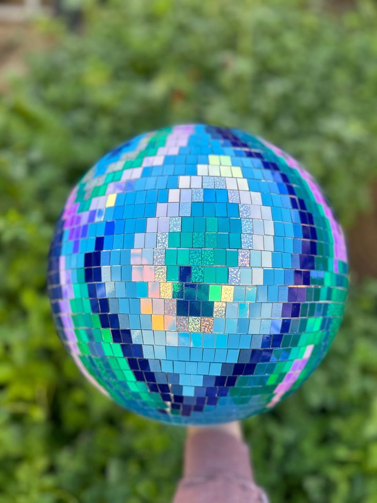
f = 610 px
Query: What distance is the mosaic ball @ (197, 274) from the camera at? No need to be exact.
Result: It's 22in away.
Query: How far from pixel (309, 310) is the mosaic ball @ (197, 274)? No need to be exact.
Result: Approximately 5in.
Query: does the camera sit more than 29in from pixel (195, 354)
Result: no
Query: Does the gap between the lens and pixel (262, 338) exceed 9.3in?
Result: yes
